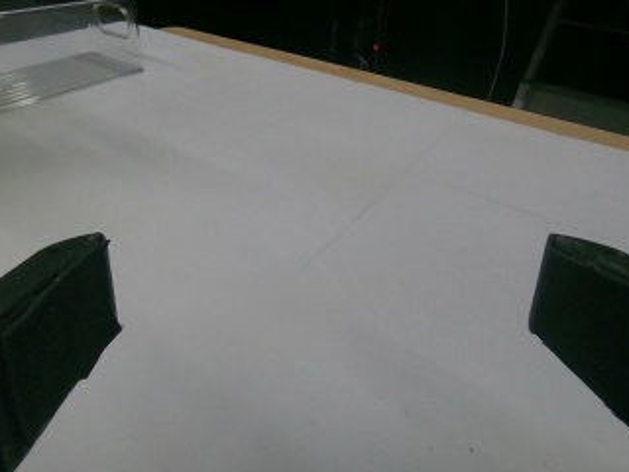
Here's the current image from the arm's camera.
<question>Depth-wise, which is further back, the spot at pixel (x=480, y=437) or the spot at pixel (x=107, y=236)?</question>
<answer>spot at pixel (x=107, y=236)</answer>
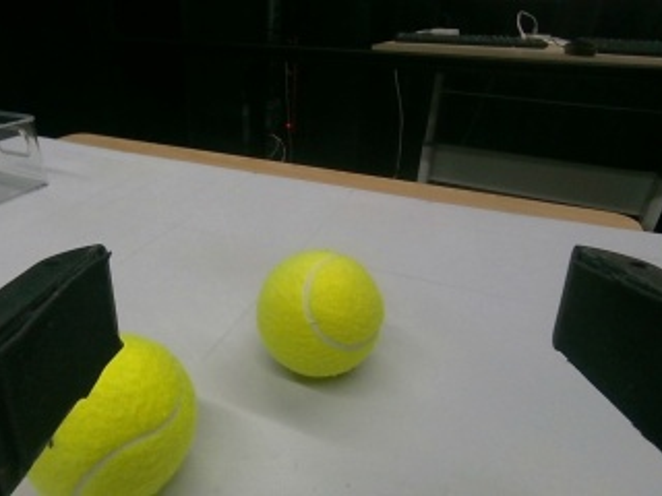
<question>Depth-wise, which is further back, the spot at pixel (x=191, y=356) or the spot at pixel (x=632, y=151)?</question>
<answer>spot at pixel (x=632, y=151)</answer>
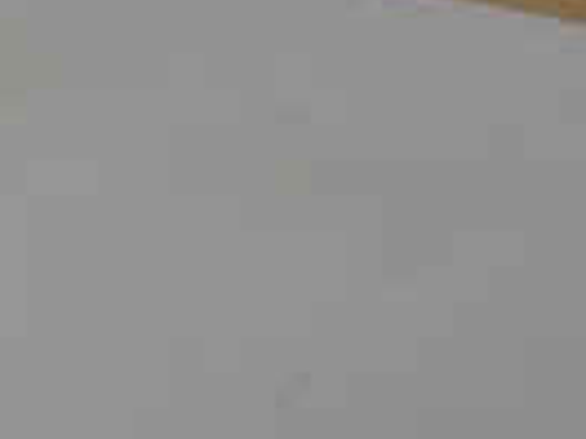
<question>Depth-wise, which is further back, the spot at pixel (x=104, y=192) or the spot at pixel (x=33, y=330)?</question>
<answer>spot at pixel (x=104, y=192)</answer>
